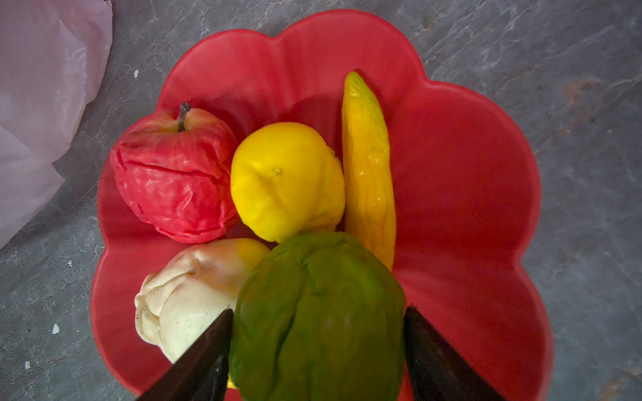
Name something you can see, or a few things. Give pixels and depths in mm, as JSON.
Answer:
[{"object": "pale lumpy fruit", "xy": [181, 298], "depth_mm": 112}, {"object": "banana", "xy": [368, 166], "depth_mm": 124}, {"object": "red apple", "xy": [174, 174], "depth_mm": 109}, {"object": "green fruit", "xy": [316, 271], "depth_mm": 80}, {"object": "yellow round fruit", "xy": [285, 181], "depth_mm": 108}]

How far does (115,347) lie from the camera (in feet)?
0.468

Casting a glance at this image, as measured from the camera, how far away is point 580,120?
0.451ft

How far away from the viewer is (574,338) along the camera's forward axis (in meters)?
0.130

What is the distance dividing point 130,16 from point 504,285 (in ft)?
1.190

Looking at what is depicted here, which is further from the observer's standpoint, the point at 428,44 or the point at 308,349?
the point at 428,44

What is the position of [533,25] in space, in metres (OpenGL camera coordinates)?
(0.141, 0.103, -0.147)

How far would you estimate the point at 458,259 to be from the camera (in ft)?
0.392

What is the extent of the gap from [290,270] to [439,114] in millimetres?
102

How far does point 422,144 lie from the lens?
12.9 cm

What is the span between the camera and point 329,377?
0.216ft

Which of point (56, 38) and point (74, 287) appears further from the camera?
point (74, 287)

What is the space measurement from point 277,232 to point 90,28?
275 mm

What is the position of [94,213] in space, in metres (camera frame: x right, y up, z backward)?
(-0.214, -0.017, -0.217)

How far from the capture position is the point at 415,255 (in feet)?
0.460

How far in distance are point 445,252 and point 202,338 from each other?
0.400 ft

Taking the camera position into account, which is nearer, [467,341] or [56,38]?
[467,341]

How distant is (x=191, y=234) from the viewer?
12.5 centimetres
